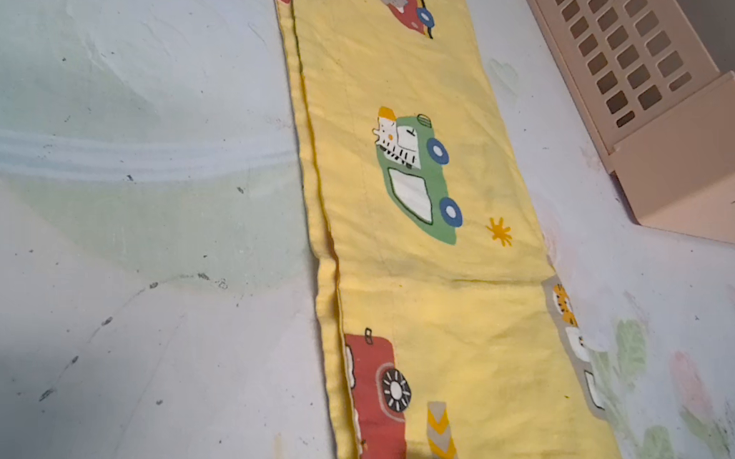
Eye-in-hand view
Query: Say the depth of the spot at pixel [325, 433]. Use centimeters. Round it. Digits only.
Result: 19
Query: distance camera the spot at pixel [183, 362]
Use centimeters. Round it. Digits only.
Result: 16
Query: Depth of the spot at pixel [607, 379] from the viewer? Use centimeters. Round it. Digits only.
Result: 32
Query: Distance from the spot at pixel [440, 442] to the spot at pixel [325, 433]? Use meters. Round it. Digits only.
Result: 0.05
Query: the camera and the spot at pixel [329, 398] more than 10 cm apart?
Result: Yes
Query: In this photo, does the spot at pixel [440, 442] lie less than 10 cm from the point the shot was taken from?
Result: No
